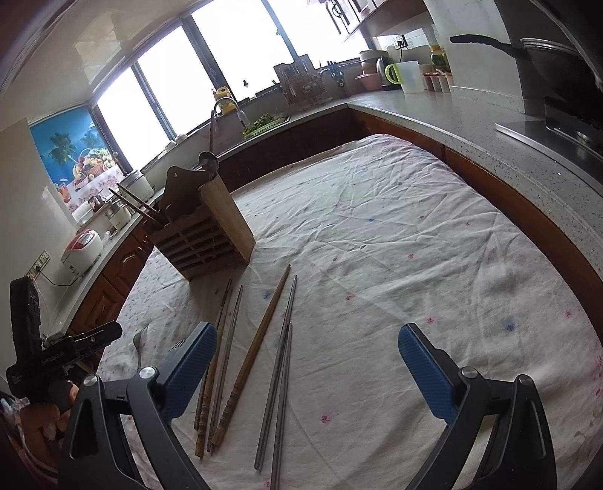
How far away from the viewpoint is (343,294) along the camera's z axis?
242 mm

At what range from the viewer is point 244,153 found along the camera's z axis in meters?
1.242

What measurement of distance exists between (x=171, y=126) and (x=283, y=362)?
238.1 centimetres

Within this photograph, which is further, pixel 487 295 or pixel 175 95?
pixel 175 95

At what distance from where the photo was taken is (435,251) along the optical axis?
227 millimetres

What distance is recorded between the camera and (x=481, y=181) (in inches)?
10.85

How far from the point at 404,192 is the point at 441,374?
1.040ft

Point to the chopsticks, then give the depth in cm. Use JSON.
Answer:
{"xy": [256, 350], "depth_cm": 23.0}

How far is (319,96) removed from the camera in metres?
1.338

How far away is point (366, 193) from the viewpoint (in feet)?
1.215

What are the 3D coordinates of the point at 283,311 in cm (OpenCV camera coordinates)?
(-2.5, 6.0, 25.8)

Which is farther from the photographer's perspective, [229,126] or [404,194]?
[229,126]

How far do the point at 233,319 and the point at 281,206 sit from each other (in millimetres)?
256

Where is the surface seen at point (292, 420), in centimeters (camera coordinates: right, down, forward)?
(-1.2, 13.6, 16.1)

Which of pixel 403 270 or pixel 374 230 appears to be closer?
pixel 403 270

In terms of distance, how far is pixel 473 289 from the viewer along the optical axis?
0.176 meters

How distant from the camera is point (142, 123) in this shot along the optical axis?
1.580 m

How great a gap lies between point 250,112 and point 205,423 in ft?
6.174
